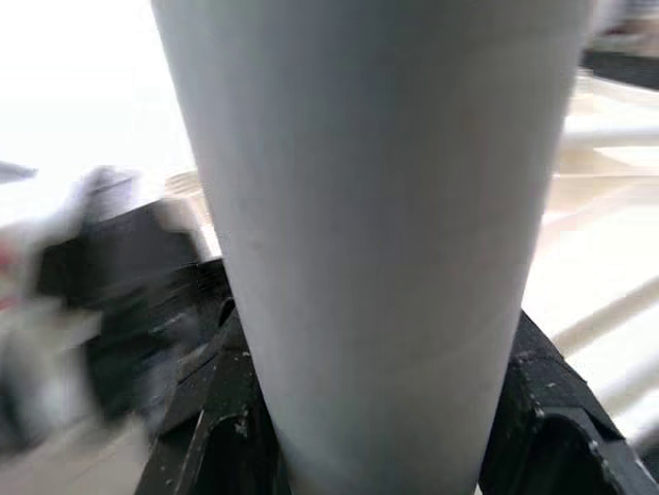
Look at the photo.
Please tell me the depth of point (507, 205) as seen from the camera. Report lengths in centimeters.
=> approximately 4.9 cm
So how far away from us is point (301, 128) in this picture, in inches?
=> approximately 1.7 in
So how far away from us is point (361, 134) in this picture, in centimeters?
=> approximately 4.4 cm
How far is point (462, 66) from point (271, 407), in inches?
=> approximately 2.0 in
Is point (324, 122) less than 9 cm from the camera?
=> yes
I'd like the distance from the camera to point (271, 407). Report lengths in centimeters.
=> approximately 6.1 cm
